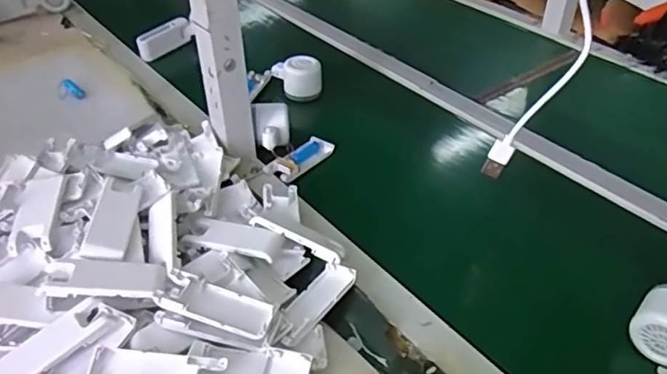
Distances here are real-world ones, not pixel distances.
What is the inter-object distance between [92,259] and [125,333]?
81mm

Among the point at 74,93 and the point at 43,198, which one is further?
the point at 74,93

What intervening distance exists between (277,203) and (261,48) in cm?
35.0

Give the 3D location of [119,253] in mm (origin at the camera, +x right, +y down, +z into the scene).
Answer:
(-206, 64, 553)

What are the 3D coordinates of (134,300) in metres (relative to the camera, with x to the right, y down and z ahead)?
(-0.179, 0.102, 0.520)

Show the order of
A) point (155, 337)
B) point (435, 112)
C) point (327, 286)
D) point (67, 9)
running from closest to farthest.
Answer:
point (155, 337), point (327, 286), point (435, 112), point (67, 9)

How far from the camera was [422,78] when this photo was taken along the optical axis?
0.929 metres

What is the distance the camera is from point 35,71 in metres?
0.907

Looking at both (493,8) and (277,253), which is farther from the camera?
(493,8)

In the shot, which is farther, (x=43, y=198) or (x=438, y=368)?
(x=43, y=198)

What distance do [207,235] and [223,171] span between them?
109 millimetres

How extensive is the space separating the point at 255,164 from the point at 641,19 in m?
0.777

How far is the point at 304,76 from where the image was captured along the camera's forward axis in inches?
34.09

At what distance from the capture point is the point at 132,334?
1.616ft

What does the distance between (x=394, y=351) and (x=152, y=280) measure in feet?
0.764

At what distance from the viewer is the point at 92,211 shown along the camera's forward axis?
582mm

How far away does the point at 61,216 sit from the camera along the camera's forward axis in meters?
0.581

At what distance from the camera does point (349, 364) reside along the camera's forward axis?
1.628 ft

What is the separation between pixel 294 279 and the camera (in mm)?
578

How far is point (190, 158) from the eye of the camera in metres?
0.683

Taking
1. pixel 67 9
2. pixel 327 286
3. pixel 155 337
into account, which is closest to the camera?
pixel 155 337

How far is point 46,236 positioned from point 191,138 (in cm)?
23.6

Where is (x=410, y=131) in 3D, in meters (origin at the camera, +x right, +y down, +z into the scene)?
(0.112, -0.082, 0.822)
